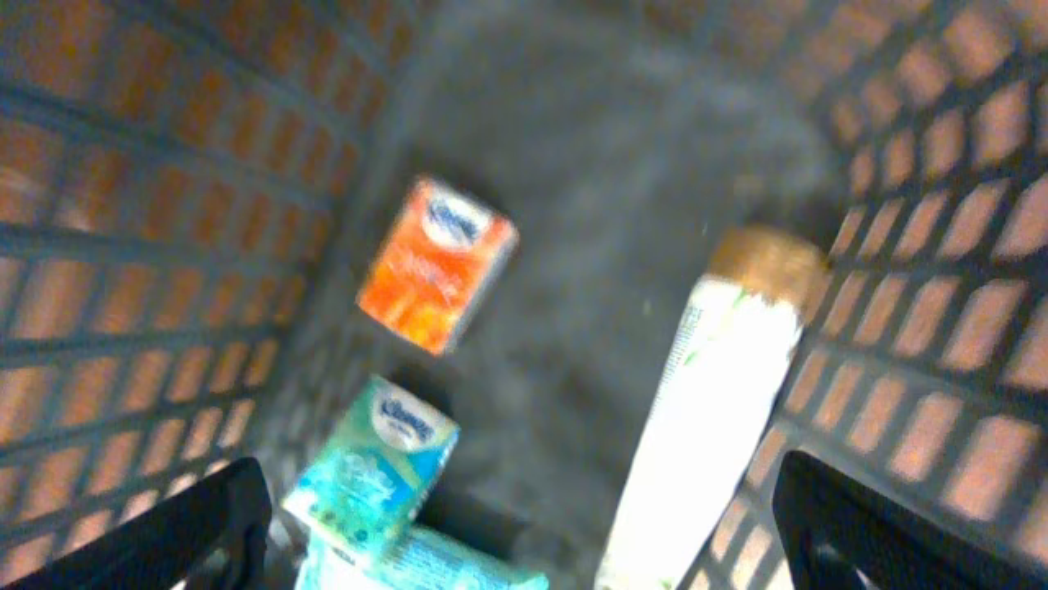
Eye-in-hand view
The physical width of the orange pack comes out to 2.1 inches.
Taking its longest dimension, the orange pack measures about 3.0 inches.
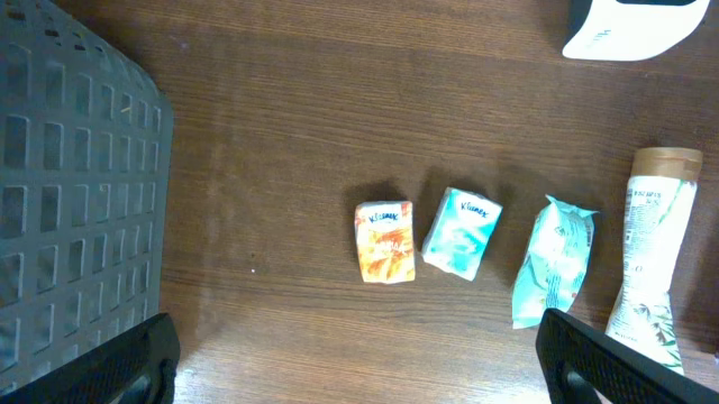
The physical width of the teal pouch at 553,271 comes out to 2.3 inches.
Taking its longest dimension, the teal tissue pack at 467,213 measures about 3.1 inches.
